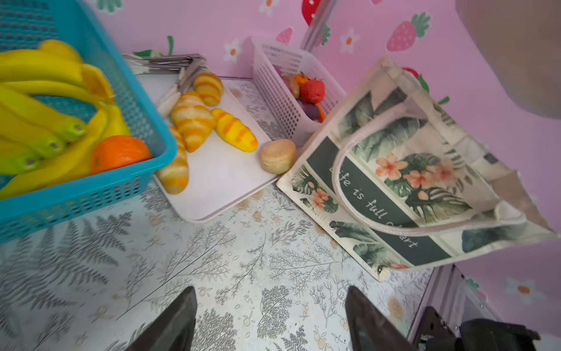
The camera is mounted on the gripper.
Q: Horizontal alignment with the canvas tote seen at 394,181 requires moving which way, left or right?
A: Right.
Q: How much more must the gripper move forward for its fingers to be level with the canvas tote seen at 394,181? A rough figure will do.
A: Around 21 centimetres.
